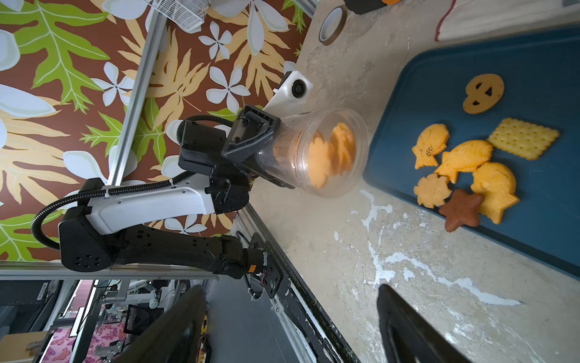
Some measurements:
**In the image from the wrist camera, what shift lines the gripper up on the dark blue tray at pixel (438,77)?**
0.23 metres to the right and 0.08 metres up to line up with the dark blue tray.

**Determine if the end effector, advanced 0.16 metres along its pointing direction, would still be short of the dark blue tray.**
Yep

**Where does the square cracker sit laterally compared with the fingertips?**
Roughly 0.25 metres to the right for the square cracker.

**Given the wrist camera frame, should the end effector be moved up or down to point directly at the square cracker?**
Up from the camera's view.

**please estimate depth for the square cracker**
Close to 0.22 metres.

